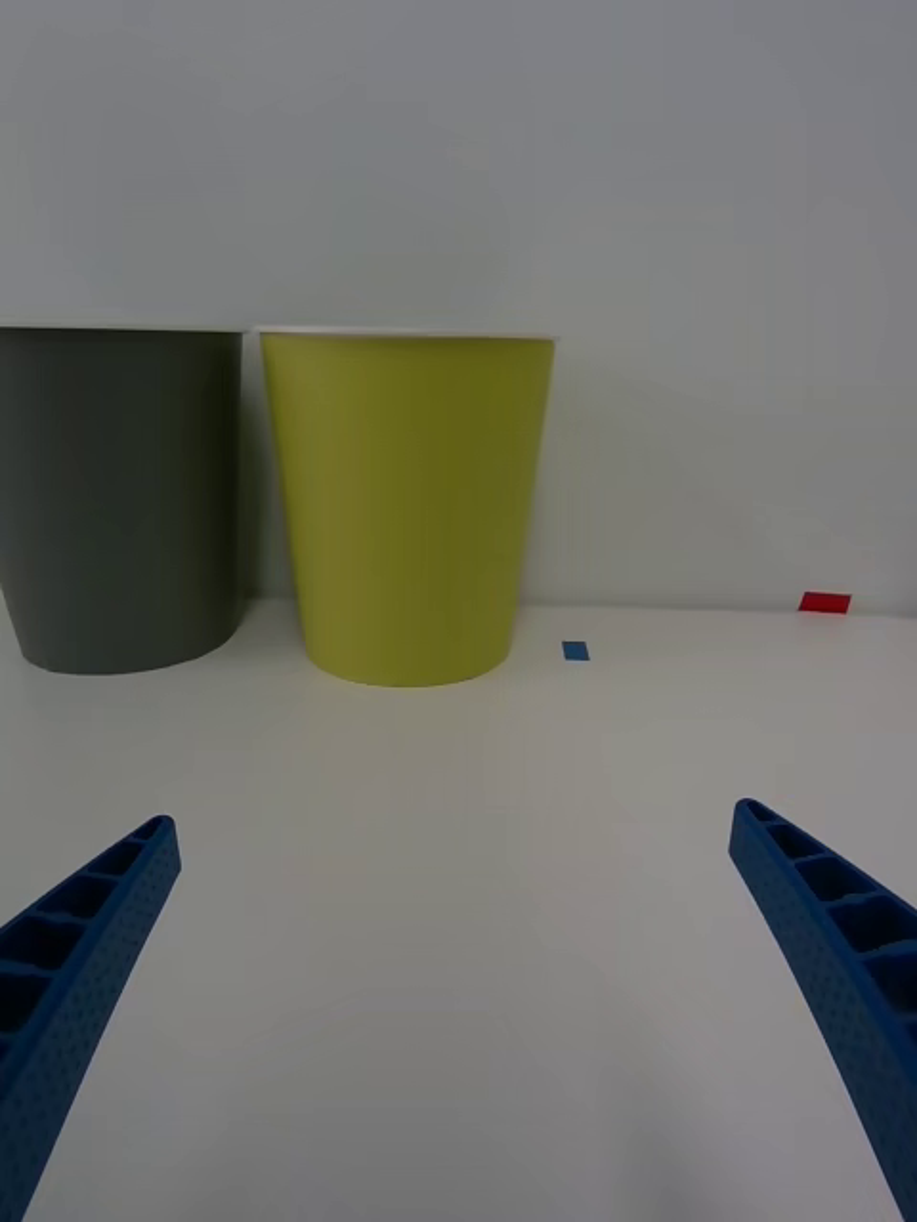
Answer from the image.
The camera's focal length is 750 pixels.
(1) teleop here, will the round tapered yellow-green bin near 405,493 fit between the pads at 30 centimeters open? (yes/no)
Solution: Yes
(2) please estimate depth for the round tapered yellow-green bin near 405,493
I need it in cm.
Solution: Approximately 45.4 centimeters
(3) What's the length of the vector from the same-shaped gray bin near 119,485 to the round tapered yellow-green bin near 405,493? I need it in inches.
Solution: Approximately 7.2 inches
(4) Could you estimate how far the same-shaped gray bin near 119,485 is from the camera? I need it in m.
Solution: Approximately 0.470 meters
